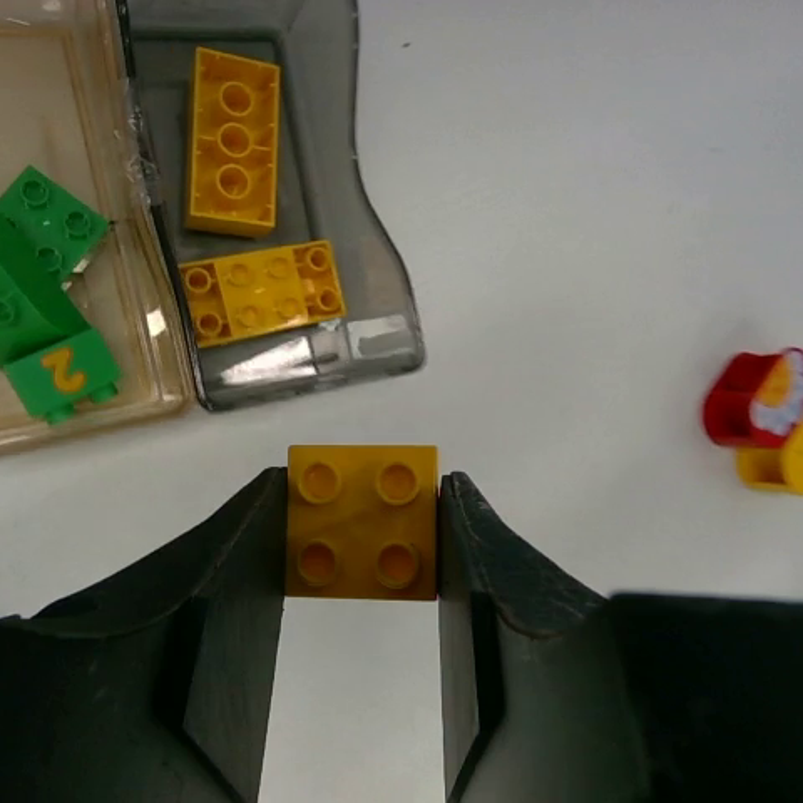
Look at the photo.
At a constant speed, which of the green brick at (74, 368) or the yellow brick at (360, 501) would the camera reach sooner if heading straight for it? the yellow brick
Would the yellow brick at (360, 501) need a longer hook than the green brick at (74, 368) to pull it in to the camera? no
If y increases upward from the bottom of the image, is the y of the yellow brick at (360, 501) minus the y of the green brick at (74, 368) negative or positive? negative
Which direction, right or left, would the yellow brick at (360, 501) need to go to end up on the other side of the green brick at (74, 368) as seen by the camera? left
